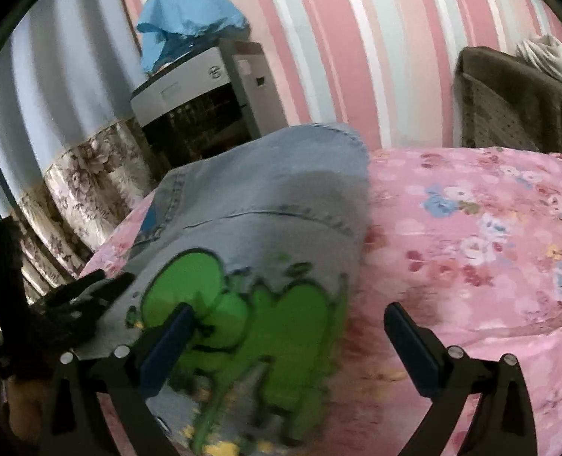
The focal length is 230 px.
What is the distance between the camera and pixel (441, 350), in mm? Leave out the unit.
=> 61
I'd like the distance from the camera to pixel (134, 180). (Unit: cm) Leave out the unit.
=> 68.0
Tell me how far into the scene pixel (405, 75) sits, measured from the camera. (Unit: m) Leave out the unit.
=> 0.527
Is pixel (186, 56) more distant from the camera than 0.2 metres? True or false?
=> true
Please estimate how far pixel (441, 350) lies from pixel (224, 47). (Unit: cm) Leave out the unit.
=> 70.4
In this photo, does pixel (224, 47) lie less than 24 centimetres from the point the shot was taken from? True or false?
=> false
